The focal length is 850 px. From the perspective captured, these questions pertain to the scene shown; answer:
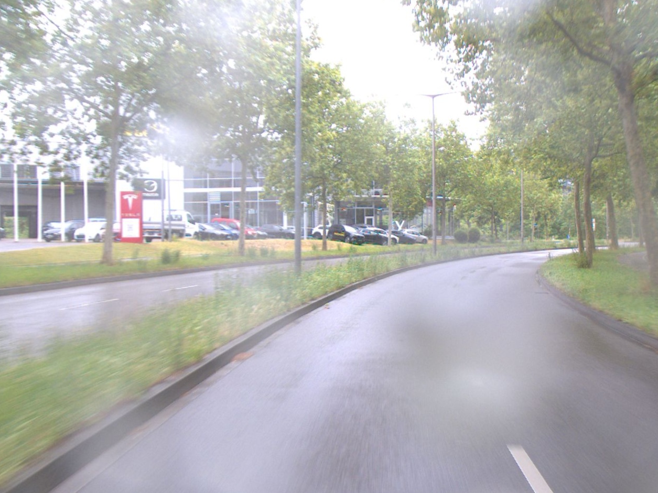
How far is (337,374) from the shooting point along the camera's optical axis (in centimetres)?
982

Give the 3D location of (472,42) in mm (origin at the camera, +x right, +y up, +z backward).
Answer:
(2747, 3742, -16082)

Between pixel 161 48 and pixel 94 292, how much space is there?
10152 mm

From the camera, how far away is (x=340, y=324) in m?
15.6

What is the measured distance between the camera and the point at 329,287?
21.6 metres

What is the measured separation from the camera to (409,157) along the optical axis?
73.0 metres

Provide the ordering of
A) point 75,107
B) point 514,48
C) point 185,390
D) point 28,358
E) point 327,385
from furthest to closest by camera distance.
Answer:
1. point 75,107
2. point 514,48
3. point 327,385
4. point 185,390
5. point 28,358

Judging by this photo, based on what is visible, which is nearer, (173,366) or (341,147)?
(173,366)

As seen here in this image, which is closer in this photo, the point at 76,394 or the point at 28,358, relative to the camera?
the point at 76,394

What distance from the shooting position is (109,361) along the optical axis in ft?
25.8

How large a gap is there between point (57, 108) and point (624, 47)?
1830 cm

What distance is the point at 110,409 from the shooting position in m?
6.77

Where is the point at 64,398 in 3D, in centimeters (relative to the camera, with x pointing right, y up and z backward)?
(-191, -105, -627)

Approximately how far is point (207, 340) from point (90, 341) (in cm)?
174

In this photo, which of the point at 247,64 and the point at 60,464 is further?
the point at 247,64

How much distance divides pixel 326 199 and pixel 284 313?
46136 millimetres

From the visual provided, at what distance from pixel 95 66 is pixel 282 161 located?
94.3 ft

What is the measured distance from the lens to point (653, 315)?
15043mm

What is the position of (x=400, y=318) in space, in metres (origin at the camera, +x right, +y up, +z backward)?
(1.45, -1.40, -17.09)

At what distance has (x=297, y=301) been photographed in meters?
16.9

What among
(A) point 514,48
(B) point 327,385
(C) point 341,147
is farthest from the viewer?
(C) point 341,147

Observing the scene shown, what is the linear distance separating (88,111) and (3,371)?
90.0ft

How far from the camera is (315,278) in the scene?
2136cm
